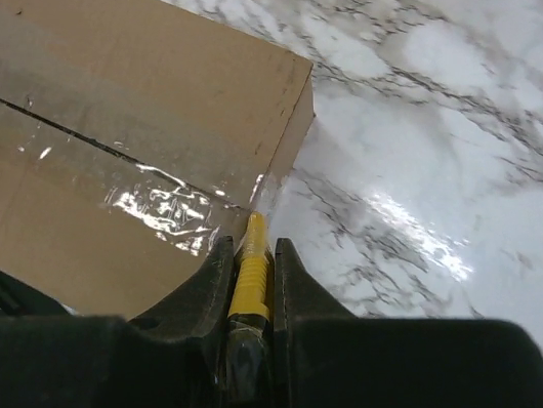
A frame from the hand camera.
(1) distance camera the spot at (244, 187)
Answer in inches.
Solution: Somewhere near 7.7 in.
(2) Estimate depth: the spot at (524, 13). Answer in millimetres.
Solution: Roughly 279 mm.
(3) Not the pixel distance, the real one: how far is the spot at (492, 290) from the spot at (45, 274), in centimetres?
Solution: Best guess: 28.3 cm.
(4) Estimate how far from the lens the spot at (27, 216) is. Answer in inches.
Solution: 8.2 in from the camera.
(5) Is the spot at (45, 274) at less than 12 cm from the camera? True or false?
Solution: False
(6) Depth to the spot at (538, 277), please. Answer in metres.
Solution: Its depth is about 0.278 m.
